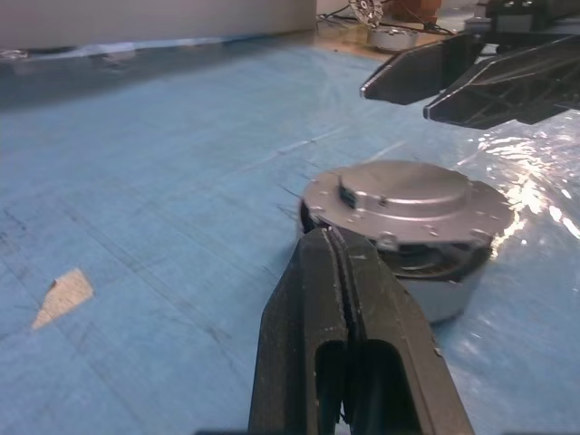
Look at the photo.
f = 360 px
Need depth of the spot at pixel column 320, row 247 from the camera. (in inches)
Approx. 3 inches.
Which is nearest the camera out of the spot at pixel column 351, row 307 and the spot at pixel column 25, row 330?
The spot at pixel column 351, row 307.
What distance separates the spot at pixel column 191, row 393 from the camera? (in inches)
Approx. 5 inches.
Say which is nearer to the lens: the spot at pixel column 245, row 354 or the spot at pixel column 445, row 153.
The spot at pixel column 245, row 354.
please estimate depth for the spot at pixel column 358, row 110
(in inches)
Approx. 16 inches.
